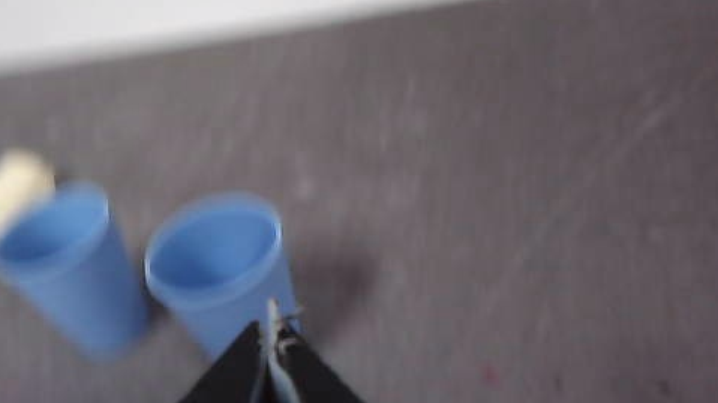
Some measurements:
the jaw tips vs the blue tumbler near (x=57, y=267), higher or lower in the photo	lower
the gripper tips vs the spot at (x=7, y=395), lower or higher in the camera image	higher
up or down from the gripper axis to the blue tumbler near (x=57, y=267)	down
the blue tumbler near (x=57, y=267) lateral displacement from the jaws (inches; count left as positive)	5.1
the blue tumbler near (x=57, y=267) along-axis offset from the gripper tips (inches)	10.2
